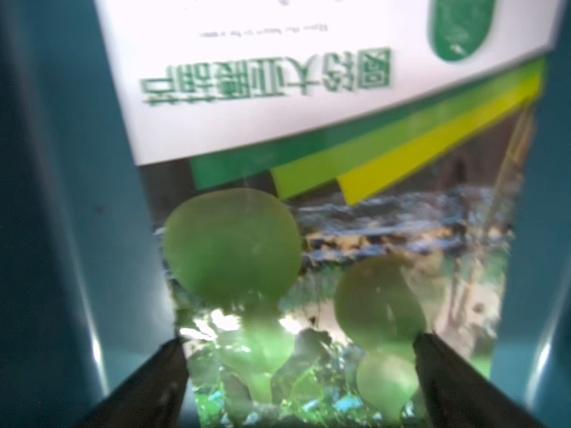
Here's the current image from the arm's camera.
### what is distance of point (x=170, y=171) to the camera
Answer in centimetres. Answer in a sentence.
Point (x=170, y=171) appears at a camera distance of 8 centimetres.

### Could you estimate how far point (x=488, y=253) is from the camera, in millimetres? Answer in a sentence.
The depth of point (x=488, y=253) is 89 millimetres.

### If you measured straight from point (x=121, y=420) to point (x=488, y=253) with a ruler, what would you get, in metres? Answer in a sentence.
From point (x=121, y=420) to point (x=488, y=253) it is 0.12 metres.

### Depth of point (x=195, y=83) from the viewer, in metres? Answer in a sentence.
Along the camera's viewing axis, point (x=195, y=83) is 0.07 metres out.

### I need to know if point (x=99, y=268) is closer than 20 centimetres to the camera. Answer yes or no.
yes

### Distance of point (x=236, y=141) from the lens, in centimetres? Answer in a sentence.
In this image, the depth of point (x=236, y=141) is roughly 8 centimetres.

